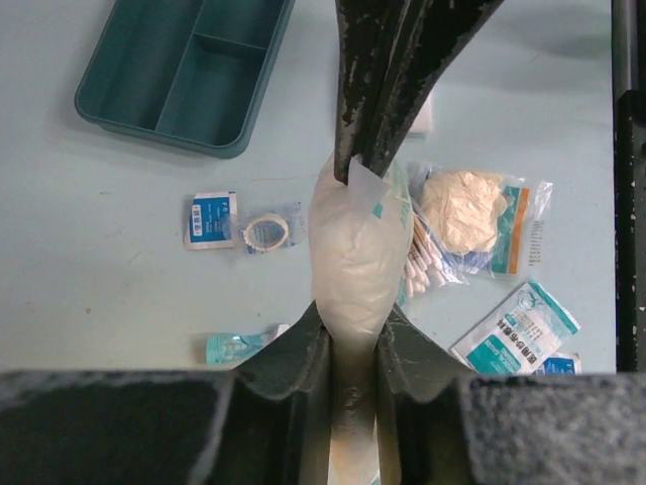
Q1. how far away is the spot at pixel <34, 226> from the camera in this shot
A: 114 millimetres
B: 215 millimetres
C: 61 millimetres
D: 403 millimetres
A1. D

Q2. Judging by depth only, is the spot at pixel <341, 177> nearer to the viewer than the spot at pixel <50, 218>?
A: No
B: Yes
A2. B

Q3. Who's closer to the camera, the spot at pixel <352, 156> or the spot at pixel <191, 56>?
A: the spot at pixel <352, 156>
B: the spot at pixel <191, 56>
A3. A

